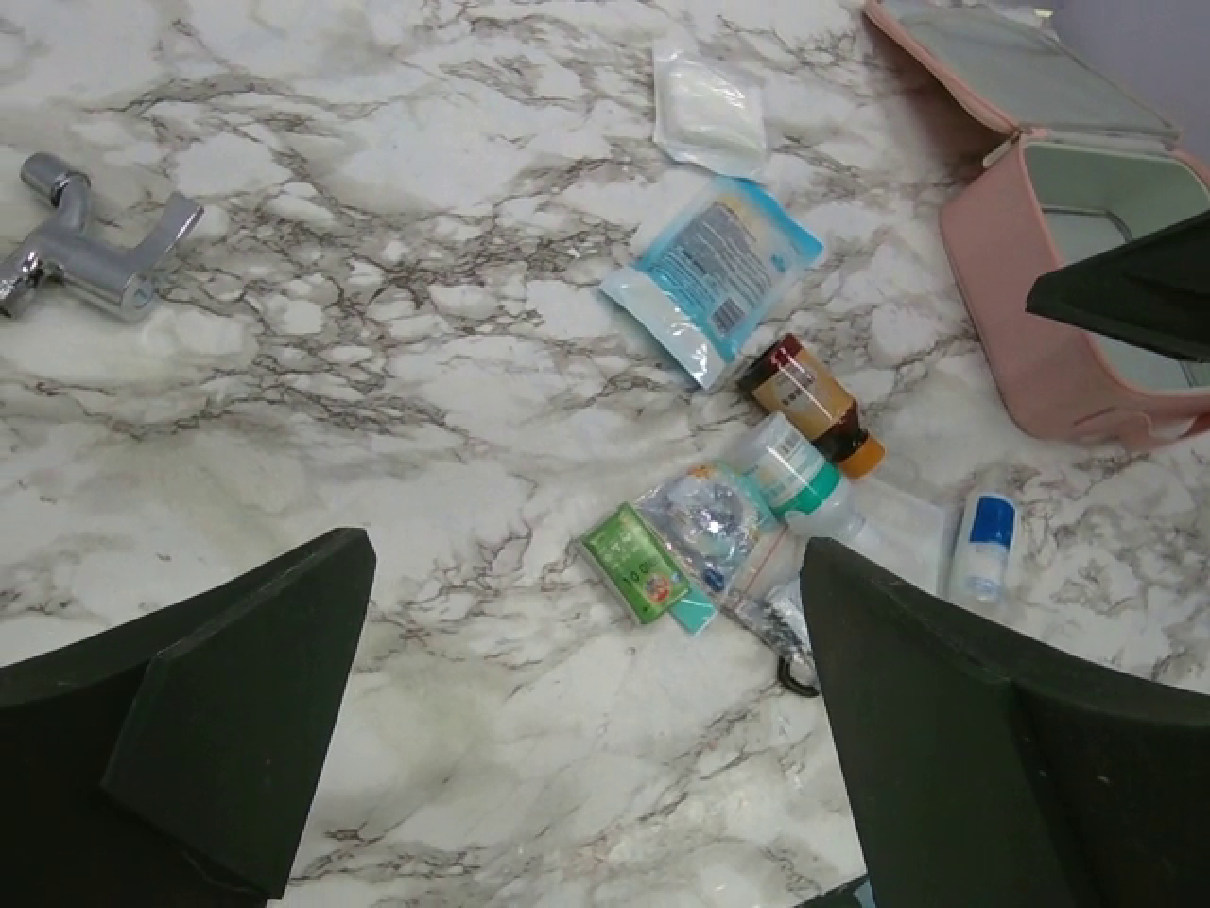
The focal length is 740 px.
Width across the small green box, please.
A. 0.062 m B. 0.020 m C. 0.035 m
C. 0.035 m
Check which of the small green box and the white bottle at (989, 519) is farther from the camera.
A. the small green box B. the white bottle
B. the white bottle
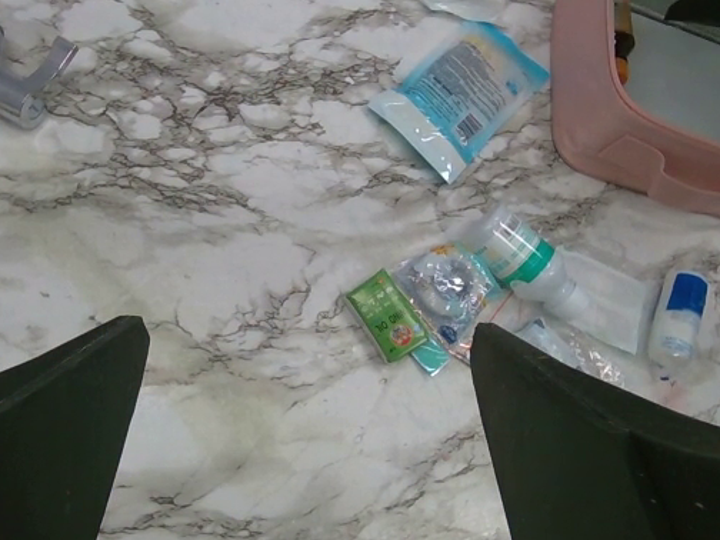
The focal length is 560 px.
Width across the green packet, please.
A. 0.058 m B. 0.162 m C. 0.097 m D. 0.034 m
D. 0.034 m
Check which of the green packet and the blue pouch at (476, 80) is farther from the camera.
A. the blue pouch B. the green packet
A. the blue pouch
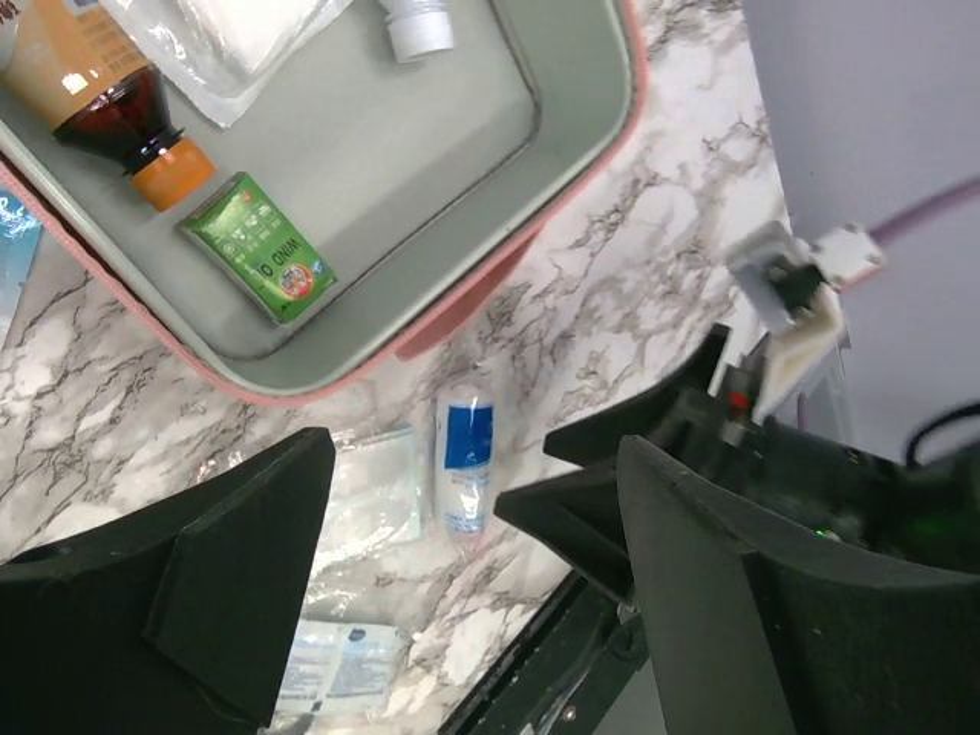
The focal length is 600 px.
Check which of the orange bottle at (77, 69) and the white bottle at (420, 23) is farther from the camera.
A. the white bottle B. the orange bottle
A. the white bottle
